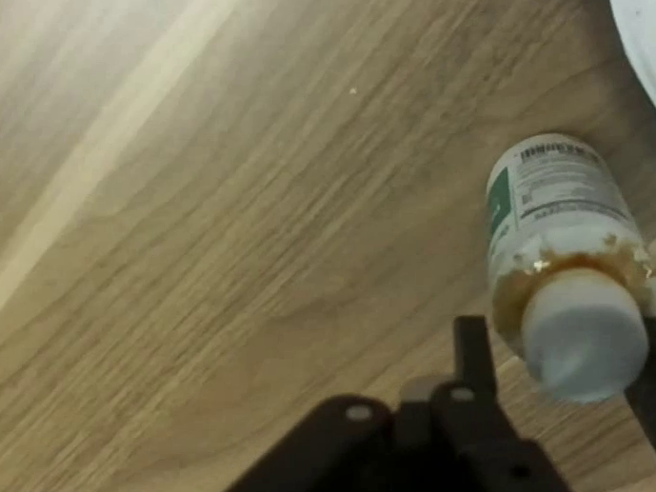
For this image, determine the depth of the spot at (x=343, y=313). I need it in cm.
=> 26.1 cm.
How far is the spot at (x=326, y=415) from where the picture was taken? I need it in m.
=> 0.119 m.
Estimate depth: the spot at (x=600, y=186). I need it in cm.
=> 17.6 cm.
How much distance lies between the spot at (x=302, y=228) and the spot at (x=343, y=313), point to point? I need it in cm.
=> 3.7 cm.
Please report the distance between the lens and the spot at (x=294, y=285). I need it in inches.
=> 10.2 in.
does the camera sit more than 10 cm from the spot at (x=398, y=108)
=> Yep.
